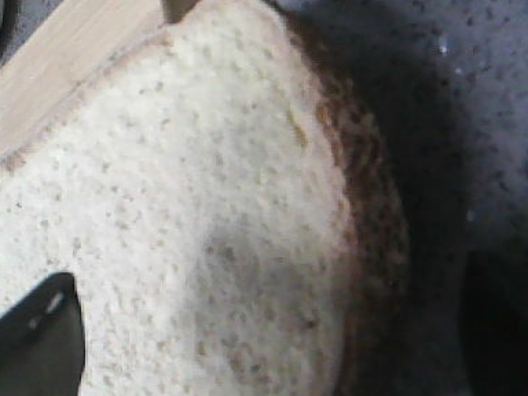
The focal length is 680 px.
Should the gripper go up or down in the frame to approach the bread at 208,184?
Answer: Up.
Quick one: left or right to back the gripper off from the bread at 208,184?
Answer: Right.
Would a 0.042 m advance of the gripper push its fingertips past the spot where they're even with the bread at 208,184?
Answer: Yes.
